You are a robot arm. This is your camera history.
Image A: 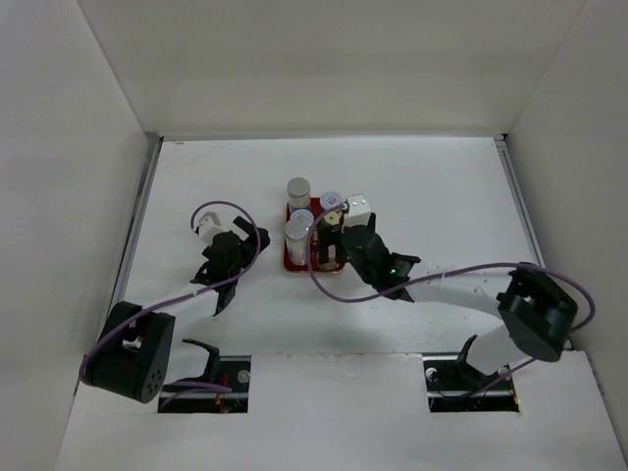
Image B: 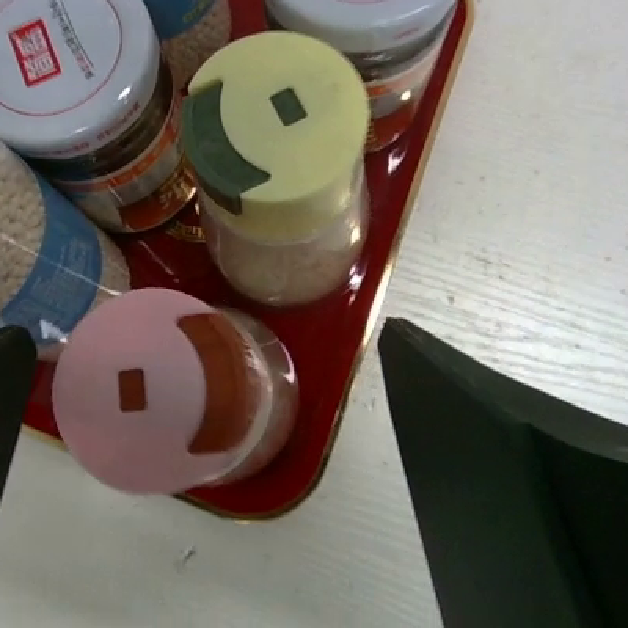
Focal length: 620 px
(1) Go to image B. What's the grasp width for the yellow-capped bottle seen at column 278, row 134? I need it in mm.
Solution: 42 millimeters.
